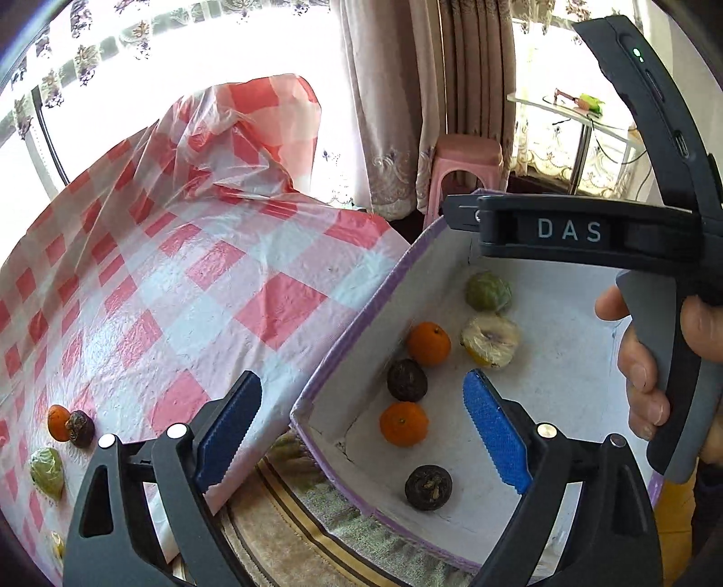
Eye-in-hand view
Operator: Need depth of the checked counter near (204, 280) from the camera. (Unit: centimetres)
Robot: 24.0cm.
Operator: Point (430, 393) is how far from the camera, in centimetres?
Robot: 25.5cm.
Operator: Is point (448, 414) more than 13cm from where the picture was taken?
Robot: Yes.
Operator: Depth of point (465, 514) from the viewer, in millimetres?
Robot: 174mm.
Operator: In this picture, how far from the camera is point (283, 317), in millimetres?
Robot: 198mm.
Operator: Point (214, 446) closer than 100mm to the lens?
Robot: Yes.
